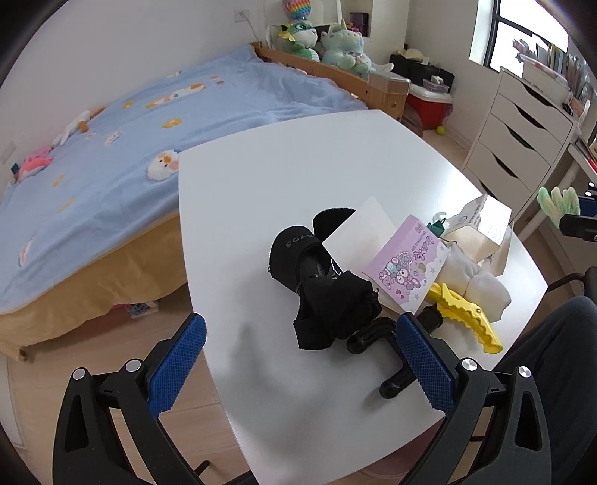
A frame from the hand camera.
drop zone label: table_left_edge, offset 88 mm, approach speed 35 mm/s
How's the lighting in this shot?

Bright, with daylight from a window

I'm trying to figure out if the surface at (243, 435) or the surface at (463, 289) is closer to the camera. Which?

the surface at (243, 435)

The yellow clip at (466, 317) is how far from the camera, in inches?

4.6 inches

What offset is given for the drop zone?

The drop zone offset is 88 mm.

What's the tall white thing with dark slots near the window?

A chest of drawers

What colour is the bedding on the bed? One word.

Blue

